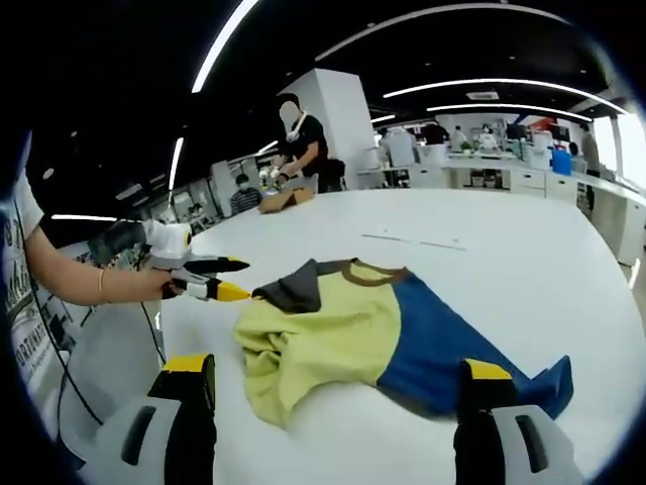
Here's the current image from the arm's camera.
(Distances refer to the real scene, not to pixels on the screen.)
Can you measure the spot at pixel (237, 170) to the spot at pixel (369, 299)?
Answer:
approx. 6.40 meters
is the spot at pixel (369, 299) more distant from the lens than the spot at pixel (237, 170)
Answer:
no
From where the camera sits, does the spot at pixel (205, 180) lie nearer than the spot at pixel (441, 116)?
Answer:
no
